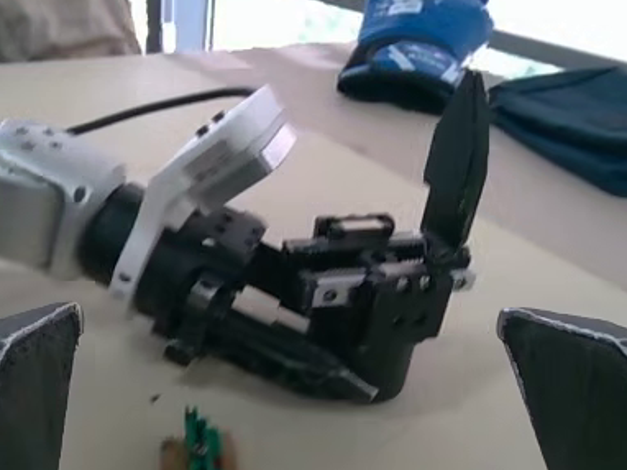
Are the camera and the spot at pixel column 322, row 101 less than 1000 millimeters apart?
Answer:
yep
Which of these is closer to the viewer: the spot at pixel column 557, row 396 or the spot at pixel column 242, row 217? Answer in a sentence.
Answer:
When the spot at pixel column 557, row 396 and the spot at pixel column 242, row 217 are compared by distance to the camera, the closer is the spot at pixel column 557, row 396.
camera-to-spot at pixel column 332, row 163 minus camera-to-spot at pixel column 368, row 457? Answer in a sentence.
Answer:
The range offset of the spot at pixel column 332, row 163 beyond the spot at pixel column 368, row 457 is 283 millimeters.
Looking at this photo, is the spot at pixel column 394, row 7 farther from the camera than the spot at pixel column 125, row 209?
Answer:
yep
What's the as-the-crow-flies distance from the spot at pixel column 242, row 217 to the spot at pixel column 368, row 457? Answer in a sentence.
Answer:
Going straight from the spot at pixel column 242, row 217 to the spot at pixel column 368, row 457 covers 115 millimeters.
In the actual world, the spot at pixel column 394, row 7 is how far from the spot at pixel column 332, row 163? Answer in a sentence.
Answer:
Measured point to point, the spot at pixel column 394, row 7 and the spot at pixel column 332, row 163 are 346 millimeters apart.
